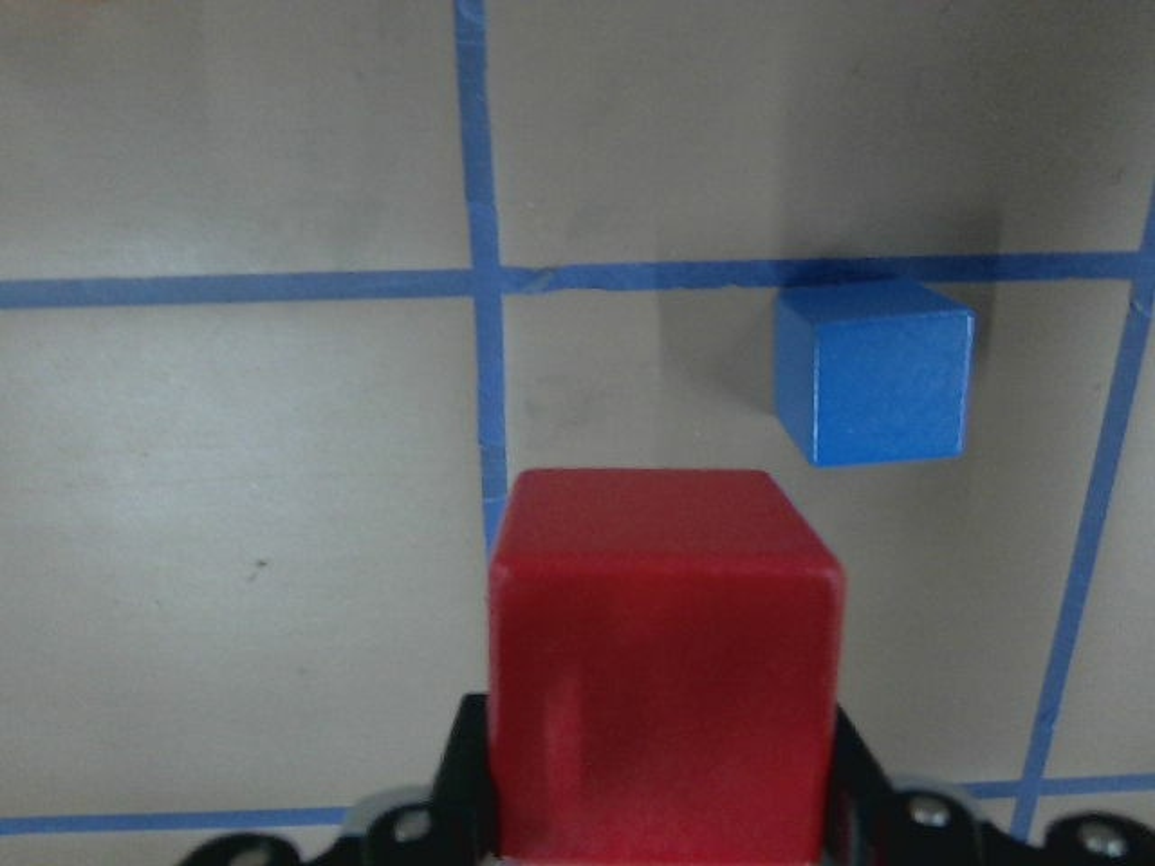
- Should the camera pan right to bring the blue block at (872, 356) to the centre of the shot?
- yes
- If I put my fingers on the left side of the red block at (668, 603), from the camera's view, are they between the red block at (668, 603) and the blue block at (872, 356)?
- no
- Which of the red block at (668, 603) or the blue block at (872, 356) has the larger y coordinate if y increases downward in the image?
- the red block
- In a depth map from this camera where larger values mean farther, would the blue block at (872, 356) have a smaller value than the red block at (668, 603)?
- no
